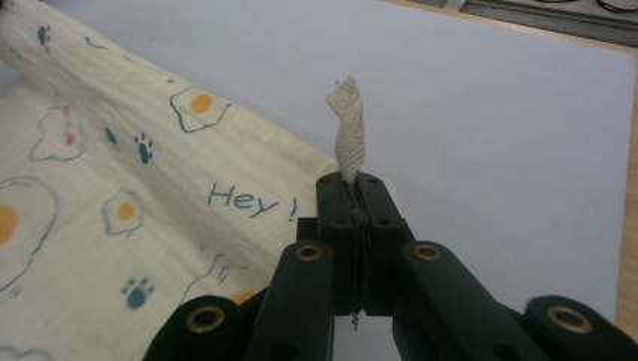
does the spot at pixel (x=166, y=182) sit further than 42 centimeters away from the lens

nope

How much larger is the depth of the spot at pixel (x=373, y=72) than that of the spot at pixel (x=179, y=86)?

5.7 centimeters

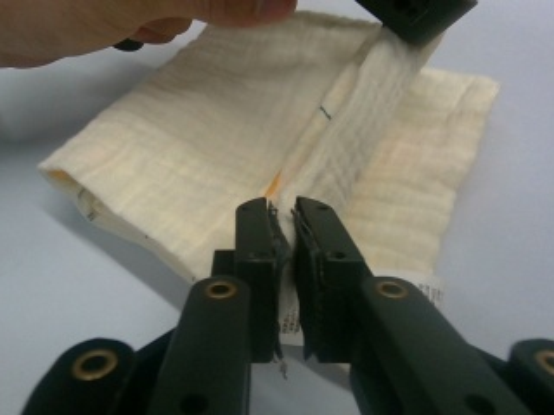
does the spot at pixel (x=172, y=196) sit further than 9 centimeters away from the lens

yep

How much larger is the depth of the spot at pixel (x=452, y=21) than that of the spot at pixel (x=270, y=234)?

4.2 centimeters

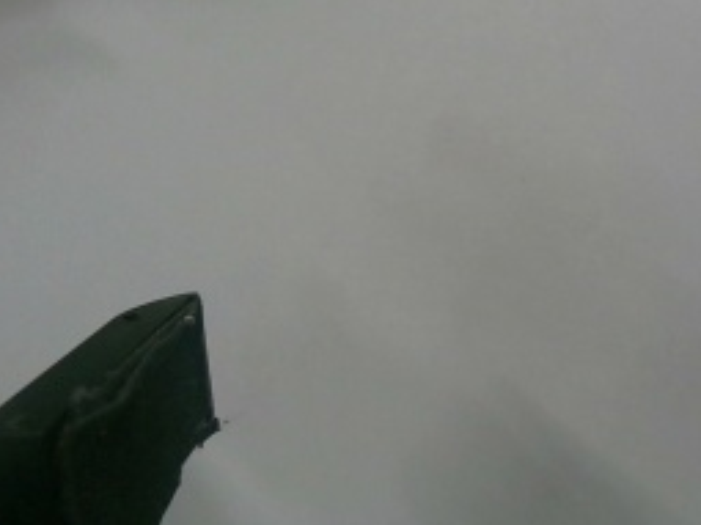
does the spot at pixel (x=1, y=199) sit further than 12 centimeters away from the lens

yep

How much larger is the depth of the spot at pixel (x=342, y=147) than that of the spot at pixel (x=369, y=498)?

5.9 centimeters

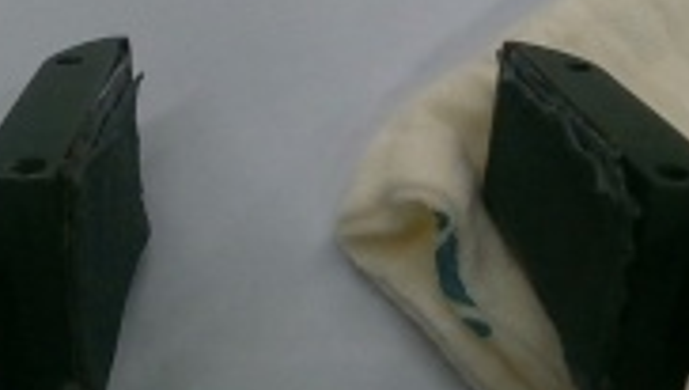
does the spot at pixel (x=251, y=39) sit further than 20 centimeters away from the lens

nope

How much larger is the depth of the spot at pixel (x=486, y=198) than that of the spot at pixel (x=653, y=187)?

2.8 centimeters

